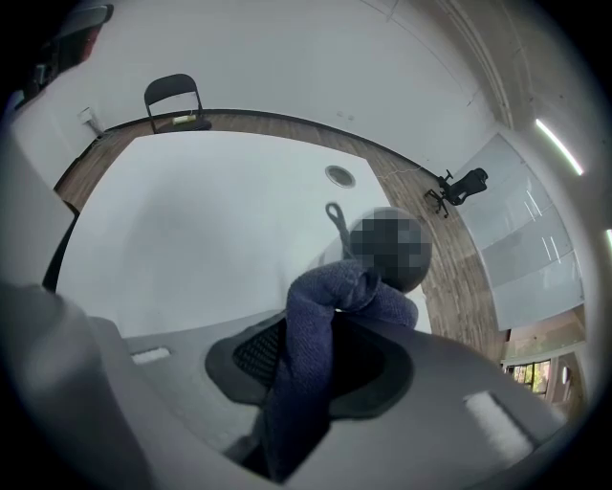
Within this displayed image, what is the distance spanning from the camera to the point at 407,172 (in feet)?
7.574

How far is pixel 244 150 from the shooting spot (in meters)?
0.222

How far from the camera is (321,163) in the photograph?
26.5 centimetres

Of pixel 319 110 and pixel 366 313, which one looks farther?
pixel 319 110

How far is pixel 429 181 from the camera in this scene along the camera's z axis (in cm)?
263.3

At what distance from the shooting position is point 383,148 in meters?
2.402

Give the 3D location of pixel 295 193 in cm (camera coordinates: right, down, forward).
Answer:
(-1.9, -7.2, 20.7)

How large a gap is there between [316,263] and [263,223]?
0.259 feet

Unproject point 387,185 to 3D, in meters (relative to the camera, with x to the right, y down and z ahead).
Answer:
(1.086, -0.790, 1.784)

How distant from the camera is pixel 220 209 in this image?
0.162m

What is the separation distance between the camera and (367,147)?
2.206 m

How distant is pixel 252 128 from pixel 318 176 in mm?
1969

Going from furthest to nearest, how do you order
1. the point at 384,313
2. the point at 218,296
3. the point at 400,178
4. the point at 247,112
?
1. the point at 400,178
2. the point at 247,112
3. the point at 218,296
4. the point at 384,313

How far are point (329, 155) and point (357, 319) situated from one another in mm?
320

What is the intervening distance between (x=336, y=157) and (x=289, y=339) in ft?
1.112

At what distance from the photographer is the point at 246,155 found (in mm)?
218

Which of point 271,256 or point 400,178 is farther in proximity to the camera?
point 400,178
